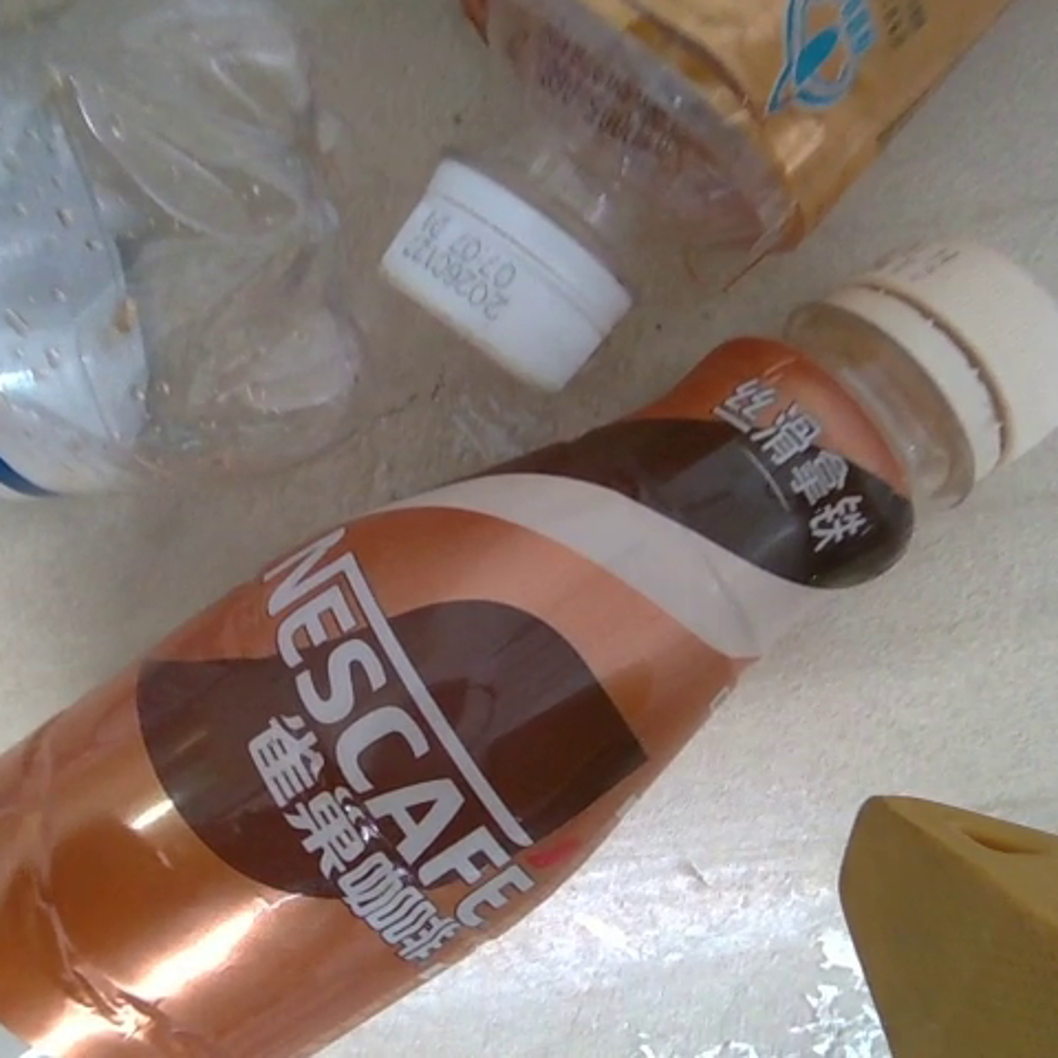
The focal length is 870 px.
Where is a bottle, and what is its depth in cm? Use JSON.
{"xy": [340, 781], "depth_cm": 9.3}
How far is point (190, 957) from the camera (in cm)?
9.3
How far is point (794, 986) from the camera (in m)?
0.14
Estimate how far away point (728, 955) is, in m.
0.15
